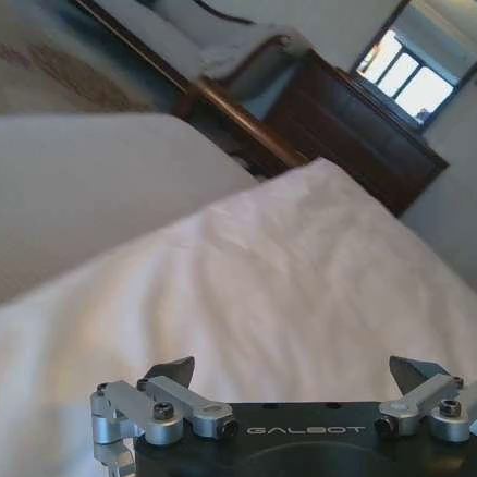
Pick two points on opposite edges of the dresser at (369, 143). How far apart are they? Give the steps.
True size: about 111.9 cm
Endpoints: (286, 88), (429, 183)
Size in the image = sqrt((429 - 286)^2 + (183 - 88)^2) = 172 px
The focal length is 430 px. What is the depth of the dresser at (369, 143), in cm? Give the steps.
Depth = focal length * true size / size in the image = 430 * 111.9 / 172 = 279.8 cm
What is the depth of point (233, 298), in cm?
46.2
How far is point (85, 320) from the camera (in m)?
0.33
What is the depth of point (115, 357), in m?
0.31
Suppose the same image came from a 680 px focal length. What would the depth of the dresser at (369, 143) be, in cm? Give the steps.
Depth = focal length * true size / size in the image = 680 * 111.9 / 172 = 442.4 cm
